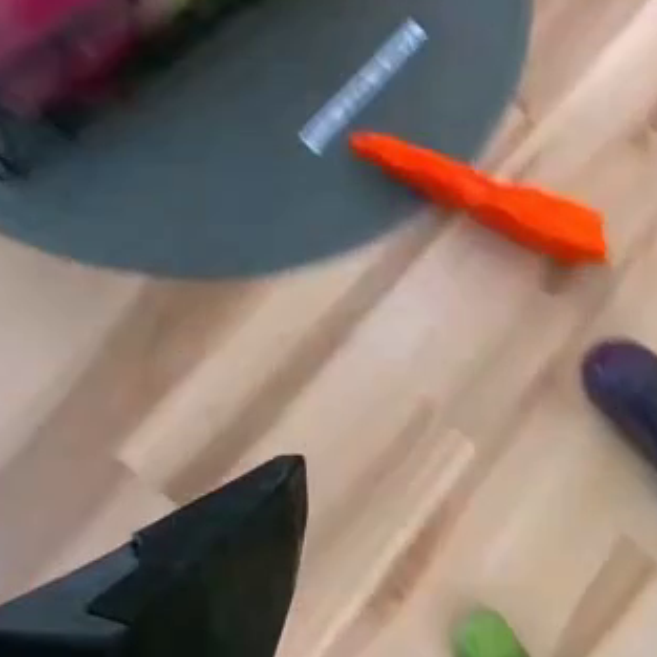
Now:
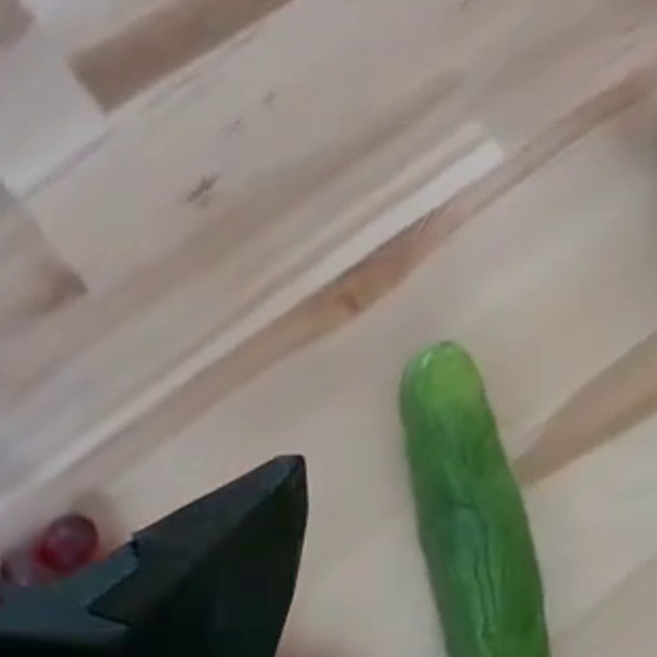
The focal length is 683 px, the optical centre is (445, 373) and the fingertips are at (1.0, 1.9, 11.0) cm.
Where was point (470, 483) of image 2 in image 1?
out of view
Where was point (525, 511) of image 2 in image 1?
out of view
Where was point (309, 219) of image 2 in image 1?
[353, 542]
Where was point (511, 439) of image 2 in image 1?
out of view
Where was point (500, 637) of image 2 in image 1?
out of view
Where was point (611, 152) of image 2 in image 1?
[549, 420]
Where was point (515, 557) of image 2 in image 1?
out of view
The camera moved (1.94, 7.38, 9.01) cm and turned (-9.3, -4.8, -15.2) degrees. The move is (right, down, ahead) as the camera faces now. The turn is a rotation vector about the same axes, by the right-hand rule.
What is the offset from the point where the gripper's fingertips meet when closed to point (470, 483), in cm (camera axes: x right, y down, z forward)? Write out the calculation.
Same point in image 1: out of view, so can't triangulate
Estimated depth ≈ 24.1 cm
Right of the camera = (x − centre x) × depth / focal length = (470 − 445) × 24.1 / 683 = 0.9 cm
Down from the camera = (y − centre y) × depth / focal length = (483 − 373) × 24.1 / 683 = 3.9 cm
From the fingertips = (right, down, depth) − fingertips = (0.9, 3.9, 24.1) − (1.0, 1.9, 11.0) = (-0.1, 2.0, 13.1) cm
Is that point where the fingertips would close? no
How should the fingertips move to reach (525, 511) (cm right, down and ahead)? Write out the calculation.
Same point in image 1: out of view, so can't triangulate
Estimated depth ≈ 25.6 cm
Right of the camera = (x − centre x) × depth / focal length = (525 − 445) × 25.6 / 683 = 3.0 cm
Down from the camera = (y − centre y) × depth / focal length = (511 − 373) × 25.6 / 683 = 5.2 cm
From the fingertips = (right, down, depth) − fingertips = (3.0, 5.2, 25.6) − (1.0, 1.9, 11.0) = (2.0, 3.3, 14.6) cm
Is that point where the fingertips would close? no
